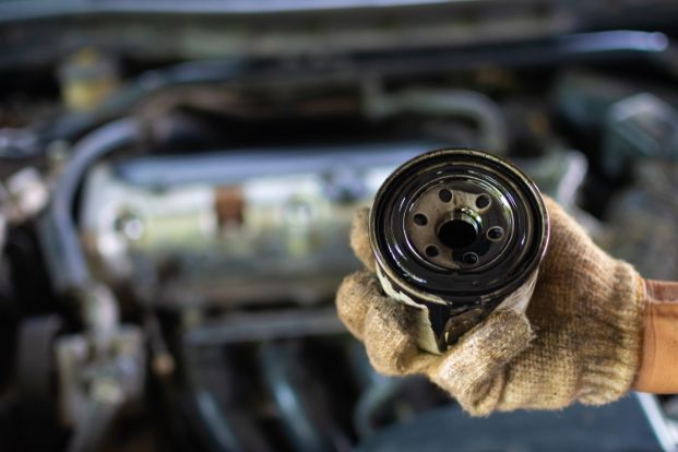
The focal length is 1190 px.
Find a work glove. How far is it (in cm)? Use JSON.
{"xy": [515, 341], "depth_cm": 47.5}
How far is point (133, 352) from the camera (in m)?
0.71
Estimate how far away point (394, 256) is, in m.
0.46
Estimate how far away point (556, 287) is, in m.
0.52
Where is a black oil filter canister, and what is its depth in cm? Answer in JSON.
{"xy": [456, 239], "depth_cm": 47.7}
